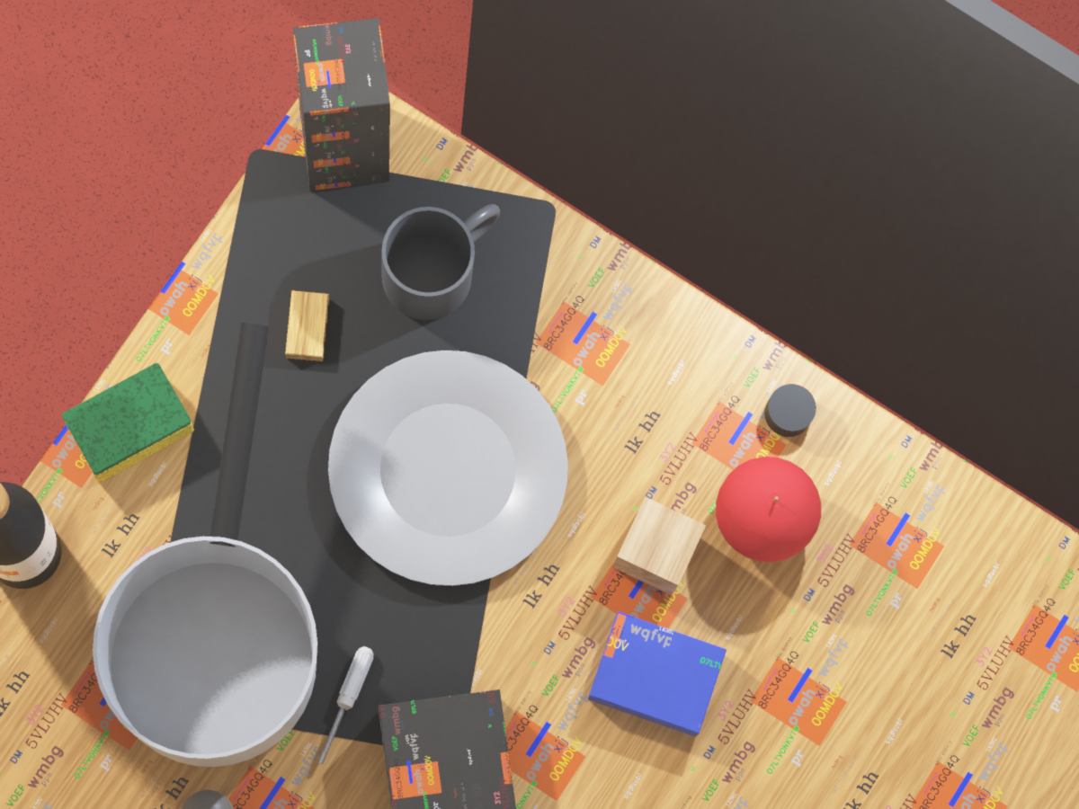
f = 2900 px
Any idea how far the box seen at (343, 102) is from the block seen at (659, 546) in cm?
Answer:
43
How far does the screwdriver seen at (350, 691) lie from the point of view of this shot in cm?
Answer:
229
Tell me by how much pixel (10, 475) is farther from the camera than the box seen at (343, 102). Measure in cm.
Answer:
105
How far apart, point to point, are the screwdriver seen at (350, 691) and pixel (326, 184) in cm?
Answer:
42
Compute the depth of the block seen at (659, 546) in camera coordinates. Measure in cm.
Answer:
228
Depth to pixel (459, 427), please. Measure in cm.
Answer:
235
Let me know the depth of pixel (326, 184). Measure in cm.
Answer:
238
